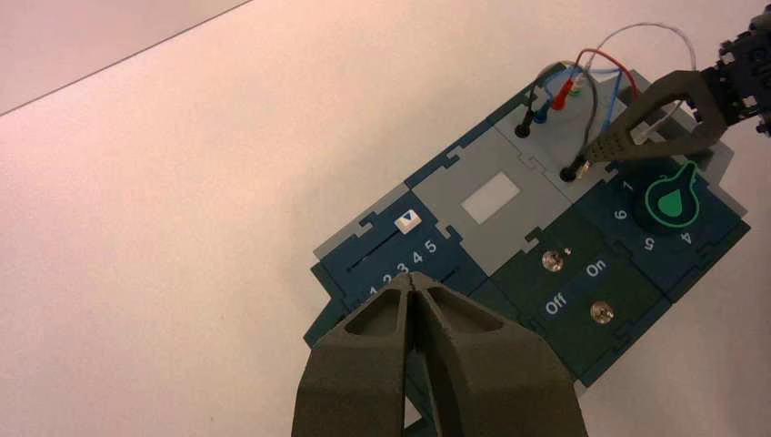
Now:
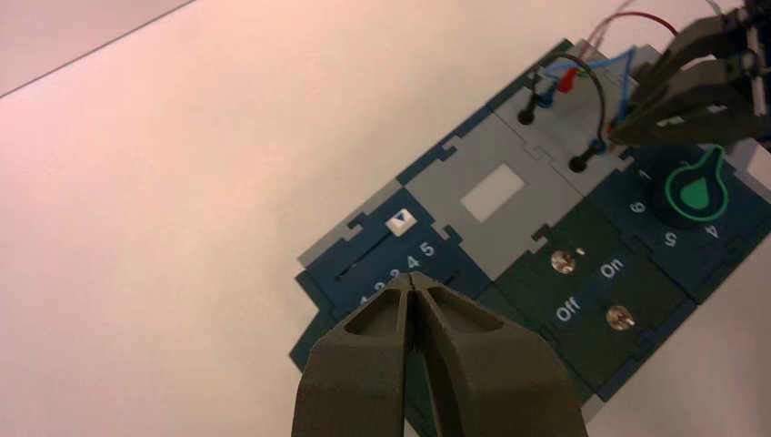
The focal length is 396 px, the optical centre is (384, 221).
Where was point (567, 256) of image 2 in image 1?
[556, 256]
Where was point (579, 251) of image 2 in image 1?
[566, 251]
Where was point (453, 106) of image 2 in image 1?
[456, 120]
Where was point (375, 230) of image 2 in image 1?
[384, 228]
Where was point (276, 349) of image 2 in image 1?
[287, 337]
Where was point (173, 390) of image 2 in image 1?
[190, 372]
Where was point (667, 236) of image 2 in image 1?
[646, 241]
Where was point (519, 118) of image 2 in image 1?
[516, 132]
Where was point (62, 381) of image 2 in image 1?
[87, 361]
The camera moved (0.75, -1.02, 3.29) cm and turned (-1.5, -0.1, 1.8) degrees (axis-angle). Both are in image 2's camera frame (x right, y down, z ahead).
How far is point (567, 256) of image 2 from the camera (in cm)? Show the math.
In image 1: (556, 256)
Lens distortion: small
Corrected for the turn = (556, 256) rotated by (1.5, 0.1, -1.8) degrees = (557, 240)
Parallax in y = 240 − 256 = -16 px
Pixels from centre = 240 − 221 = 19 px
Depth = (focal length × move down − pixels from centre × move ahead) ÷ parallax = (396 × (-1.02) − 19 × 3.29) ÷ (-16) = (-403.92 − 62.51) ÷ (-16) = -466.43 ÷ (-16) = 29.2 cm
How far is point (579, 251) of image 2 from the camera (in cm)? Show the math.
In image 1: (566, 251)
Lens distortion: small
Corrected for the turn = (566, 251) rotated by (1.5, 0.1, -1.8) degrees = (567, 235)
Parallax in y = 235 − 251 = -16 px
Pixels from centre = 235 − 221 = 14 px
Depth = (focal length × move down − pixels from centre × move ahead) ÷ parallax = (396 × (-1.02) − 14 × 3.29) ÷ (-16) = (-403.92 − 46.06) ÷ (-16) = -449.98 ÷ (-16) = 28.1 cm
